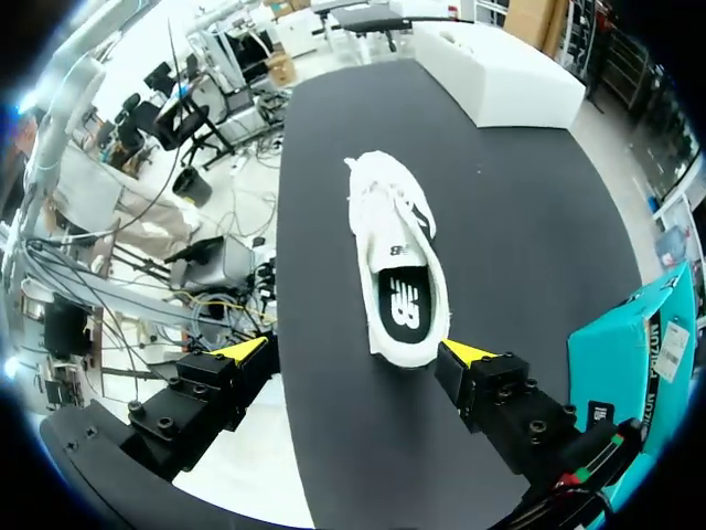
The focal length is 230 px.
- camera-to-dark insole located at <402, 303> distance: 9.9 in
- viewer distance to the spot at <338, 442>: 9.5 in
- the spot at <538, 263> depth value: 10.4 in
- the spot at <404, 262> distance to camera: 8.7 in
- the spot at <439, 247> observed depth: 12.0 in
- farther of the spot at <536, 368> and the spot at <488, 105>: The spot at <488, 105>
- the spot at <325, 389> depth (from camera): 10.7 in
